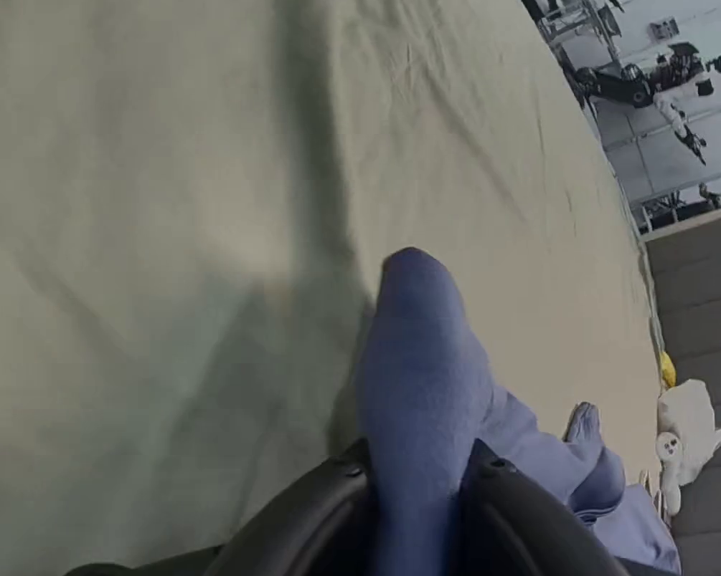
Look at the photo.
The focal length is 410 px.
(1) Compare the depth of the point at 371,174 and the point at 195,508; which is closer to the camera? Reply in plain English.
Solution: That would be the point at 195,508.
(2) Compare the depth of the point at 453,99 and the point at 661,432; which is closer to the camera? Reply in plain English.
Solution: That would be the point at 453,99.
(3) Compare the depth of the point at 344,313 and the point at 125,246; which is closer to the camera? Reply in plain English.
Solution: That would be the point at 125,246.
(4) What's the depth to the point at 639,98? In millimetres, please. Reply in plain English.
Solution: Depth: 2057 mm.
